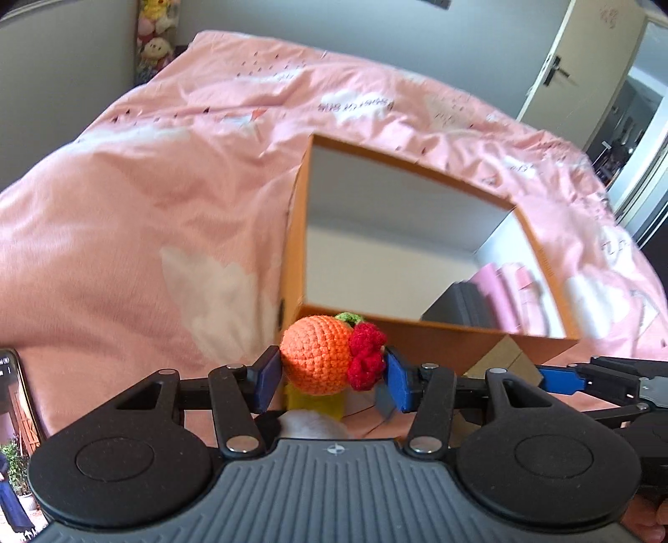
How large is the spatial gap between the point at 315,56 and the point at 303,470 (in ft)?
3.793

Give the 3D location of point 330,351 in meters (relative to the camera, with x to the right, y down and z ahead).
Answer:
(-0.002, 0.032, 0.138)

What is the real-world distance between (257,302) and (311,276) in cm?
7.9

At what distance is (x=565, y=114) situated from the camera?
156.9cm

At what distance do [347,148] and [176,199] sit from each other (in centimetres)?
18.8

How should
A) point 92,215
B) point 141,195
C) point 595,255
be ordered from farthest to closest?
1. point 595,255
2. point 141,195
3. point 92,215

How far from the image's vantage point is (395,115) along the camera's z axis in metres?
0.623

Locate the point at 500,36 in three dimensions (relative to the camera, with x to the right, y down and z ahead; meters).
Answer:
(1.068, -1.566, 1.321)

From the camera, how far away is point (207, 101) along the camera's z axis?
51.9cm

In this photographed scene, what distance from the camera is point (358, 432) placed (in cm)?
26.8

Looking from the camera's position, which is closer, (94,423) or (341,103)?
(94,423)

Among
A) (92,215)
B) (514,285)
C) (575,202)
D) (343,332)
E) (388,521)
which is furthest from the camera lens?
(575,202)

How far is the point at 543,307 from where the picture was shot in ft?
1.008

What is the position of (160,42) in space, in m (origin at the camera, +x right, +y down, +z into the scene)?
(-1.055, -1.434, 1.243)

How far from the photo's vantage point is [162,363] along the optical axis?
0.589ft

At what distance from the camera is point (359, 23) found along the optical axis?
1.394 metres

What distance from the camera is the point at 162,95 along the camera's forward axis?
487 millimetres

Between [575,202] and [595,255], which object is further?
[575,202]

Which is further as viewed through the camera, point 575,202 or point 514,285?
point 575,202

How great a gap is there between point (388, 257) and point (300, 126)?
0.305 m

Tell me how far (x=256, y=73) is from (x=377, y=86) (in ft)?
1.223

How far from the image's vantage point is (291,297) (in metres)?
0.221

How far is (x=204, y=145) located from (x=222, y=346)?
0.828 feet
